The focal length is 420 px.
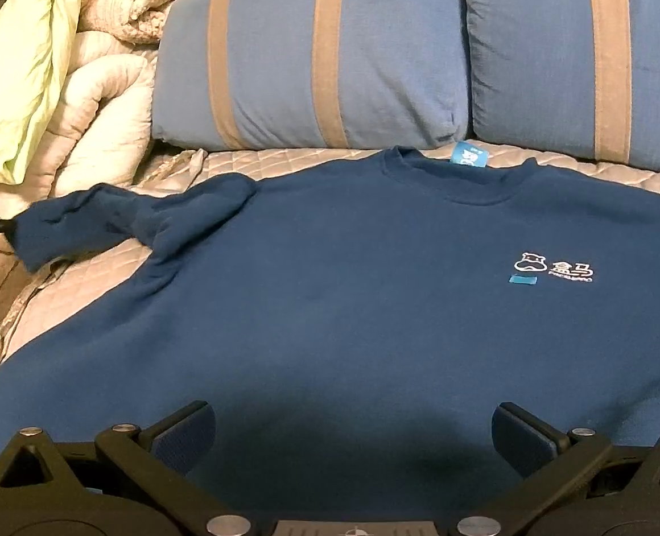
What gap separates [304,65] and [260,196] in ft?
0.74

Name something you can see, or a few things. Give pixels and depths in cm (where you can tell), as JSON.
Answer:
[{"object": "blue sweatshirt", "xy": [388, 304], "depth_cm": 29.4}, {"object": "sleeve", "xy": [131, 218]}]

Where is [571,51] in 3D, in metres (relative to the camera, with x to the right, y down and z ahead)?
(0.266, -0.253, 0.382)

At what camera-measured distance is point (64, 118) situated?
60.1 cm

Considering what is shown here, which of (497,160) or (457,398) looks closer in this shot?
(457,398)

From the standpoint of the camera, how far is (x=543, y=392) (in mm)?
206

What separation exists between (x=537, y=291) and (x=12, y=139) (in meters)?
0.70

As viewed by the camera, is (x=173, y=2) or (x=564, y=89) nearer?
(x=564, y=89)

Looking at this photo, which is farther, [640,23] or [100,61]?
[100,61]

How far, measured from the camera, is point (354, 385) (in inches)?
9.54

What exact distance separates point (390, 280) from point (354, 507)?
17.4 cm

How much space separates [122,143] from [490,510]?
31.06 inches

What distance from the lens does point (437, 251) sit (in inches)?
13.24

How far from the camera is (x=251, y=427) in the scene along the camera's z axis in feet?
0.77

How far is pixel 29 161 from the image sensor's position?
1.739 feet

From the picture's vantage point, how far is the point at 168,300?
1.185 ft

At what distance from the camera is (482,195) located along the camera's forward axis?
1.296 feet

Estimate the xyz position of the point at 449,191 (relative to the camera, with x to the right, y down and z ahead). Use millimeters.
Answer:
(118, -78, 410)
